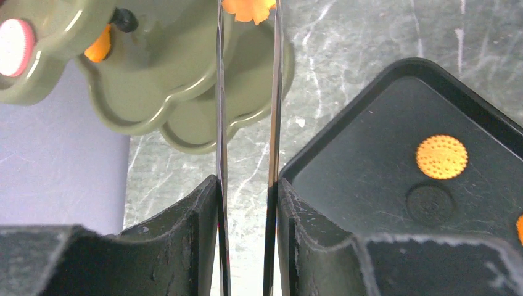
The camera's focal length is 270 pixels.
[request] Does the part of the olive stand @ column 179, row 80 lie within pixel columns 0 to width / 2? Format: JSON
[reply] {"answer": "yes"}
[request] Would panning the wrist camera slightly right bring the olive stand @ column 179, row 80 nearer the image centre? Format: JSON
[reply] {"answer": "no"}
